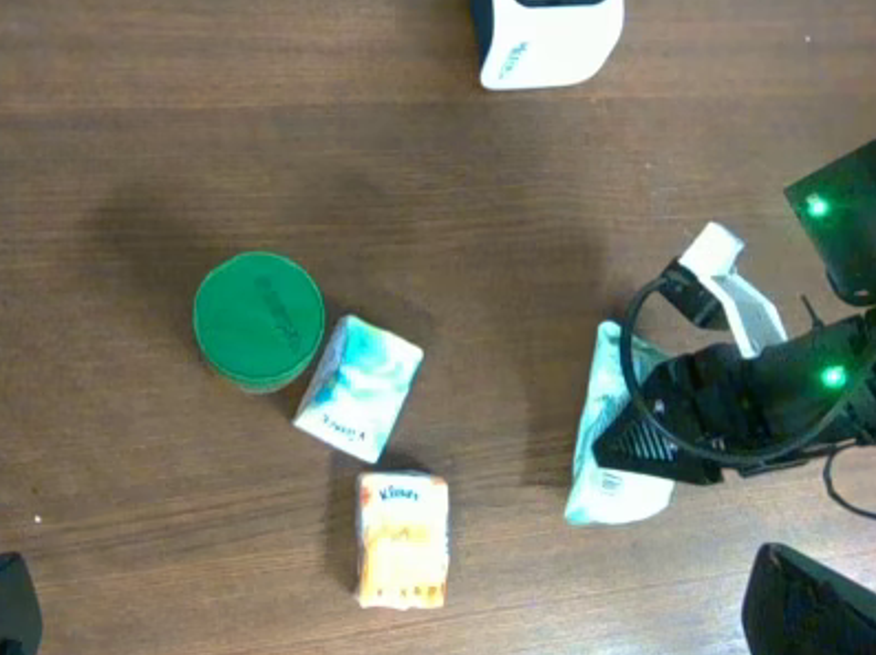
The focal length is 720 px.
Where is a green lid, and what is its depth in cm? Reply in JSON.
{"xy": [259, 312], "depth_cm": 36.3}
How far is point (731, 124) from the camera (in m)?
0.539
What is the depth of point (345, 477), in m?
0.440
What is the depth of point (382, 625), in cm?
43.1
